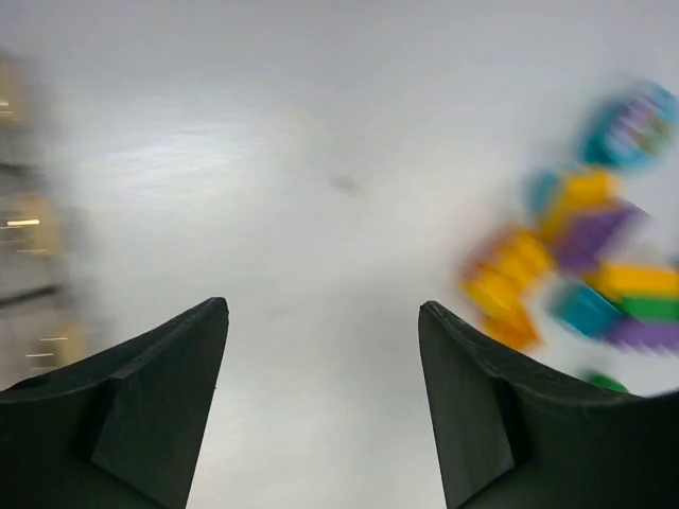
(1) How much distance separates the camera from the green brick @ (651, 310)? I need it in inches. Leave out the unit.
Solution: 11.9
(2) Estimate the distance between the fingertips and the purple brick @ (578, 251). I need it in inches. Leave out the unit.
Solution: 8.2
(3) Work out how far left or right the green brick @ (651, 310) is from the claw. I need it in inches.
Solution: 9.4 right
